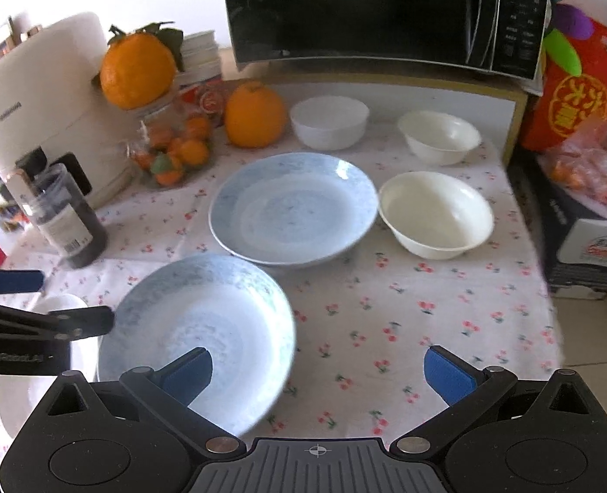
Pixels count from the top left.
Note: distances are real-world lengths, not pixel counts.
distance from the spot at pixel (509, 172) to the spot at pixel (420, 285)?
63.8 cm
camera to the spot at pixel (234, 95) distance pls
43.2 cm
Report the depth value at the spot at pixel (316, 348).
26.1 cm
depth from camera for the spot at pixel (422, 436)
5.6 cm
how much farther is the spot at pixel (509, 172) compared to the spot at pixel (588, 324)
17.9 cm
